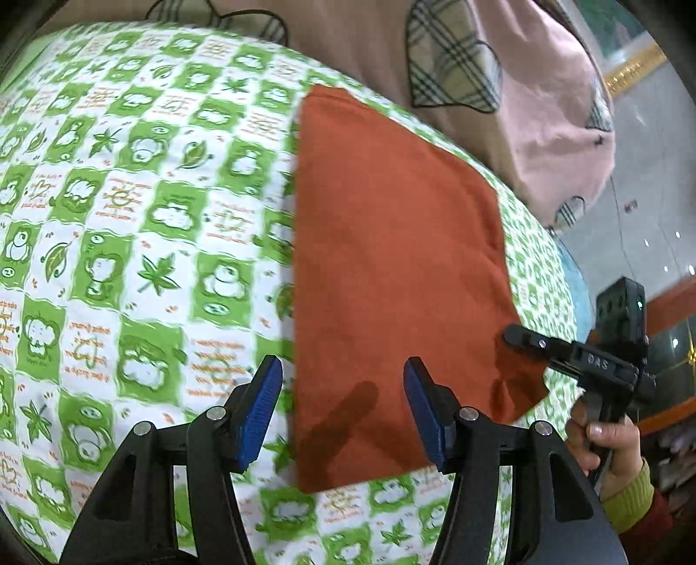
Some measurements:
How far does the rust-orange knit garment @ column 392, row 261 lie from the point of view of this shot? Somewhere near 19.5 centimeters.
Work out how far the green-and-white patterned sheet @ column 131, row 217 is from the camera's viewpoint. I'd estimate 12.1 centimeters.
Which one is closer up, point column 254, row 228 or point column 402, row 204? The closer one is point column 254, row 228.
